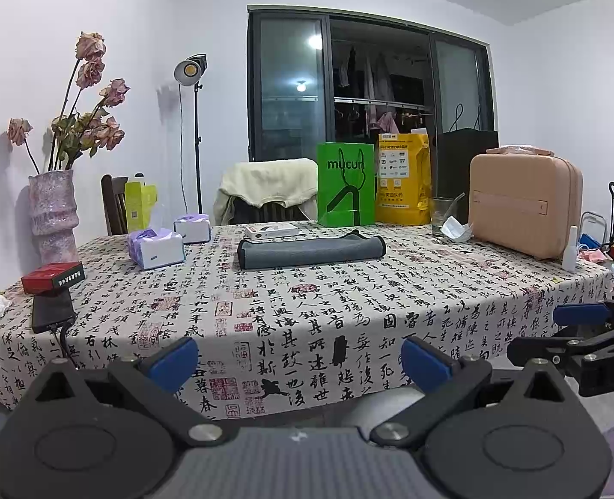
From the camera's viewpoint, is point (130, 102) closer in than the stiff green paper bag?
no
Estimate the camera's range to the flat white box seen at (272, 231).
863 millimeters
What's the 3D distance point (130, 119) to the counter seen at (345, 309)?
1478 millimeters
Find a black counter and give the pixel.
black counter not found
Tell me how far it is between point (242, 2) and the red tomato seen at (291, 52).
not found
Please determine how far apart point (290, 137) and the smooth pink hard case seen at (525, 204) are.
2117 millimeters
